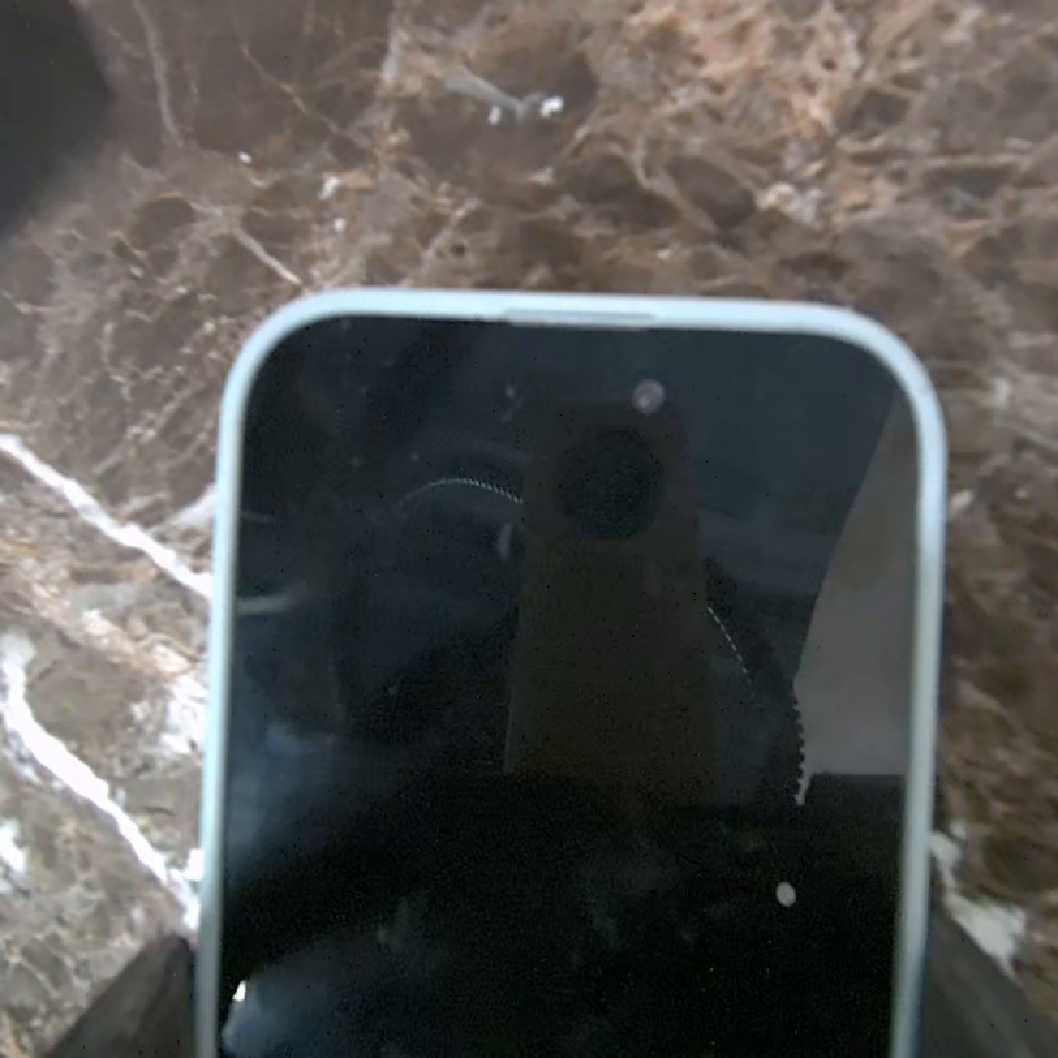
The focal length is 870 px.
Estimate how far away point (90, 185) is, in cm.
16.7
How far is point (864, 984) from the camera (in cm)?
8.4
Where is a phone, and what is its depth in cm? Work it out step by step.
Position in the image: (472, 1022)
Edges: (207, 769), (930, 805)
Size in the image = sqrt((930 - 207)^2 + (805 - 769)^2) = 724 px
Real size: about 7.2 cm
Distance from the camera = focal length * real size / size in the image = 870 * 7.2 / 724 = 8.7 cm
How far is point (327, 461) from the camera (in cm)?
8.9
